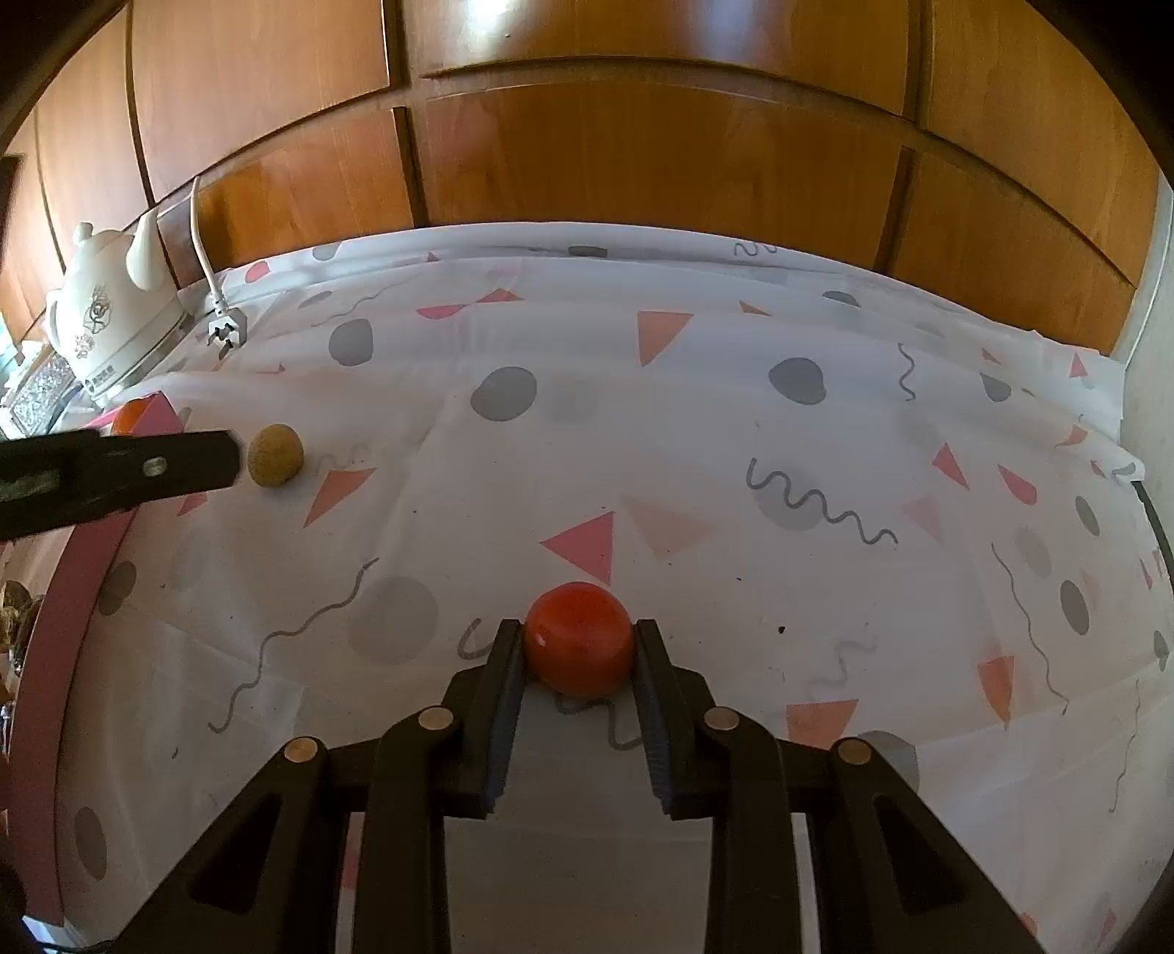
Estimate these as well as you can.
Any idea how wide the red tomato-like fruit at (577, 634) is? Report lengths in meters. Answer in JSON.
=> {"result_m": 0.027}
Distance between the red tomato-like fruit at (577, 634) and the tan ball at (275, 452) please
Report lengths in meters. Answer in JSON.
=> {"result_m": 0.143}
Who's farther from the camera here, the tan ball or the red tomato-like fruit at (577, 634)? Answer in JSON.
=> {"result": "tan ball"}
